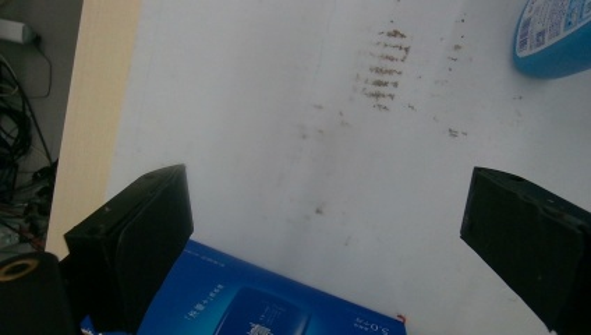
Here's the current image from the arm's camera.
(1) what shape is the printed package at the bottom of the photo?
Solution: boxy, with straight edges
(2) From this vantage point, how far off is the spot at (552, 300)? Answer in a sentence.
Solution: Along the camera's viewing axis, the spot at (552, 300) is 2.4in out.
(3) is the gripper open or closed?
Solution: it's open
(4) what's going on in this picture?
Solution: a gripper with two black fingers is above a scuffed white surface, with a blue printed box at the bottom and part of a blue bottle at the top right.
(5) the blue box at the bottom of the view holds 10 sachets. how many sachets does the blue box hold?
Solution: the blue box holds 10 sachets.
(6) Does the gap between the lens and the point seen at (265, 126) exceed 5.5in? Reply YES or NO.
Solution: YES
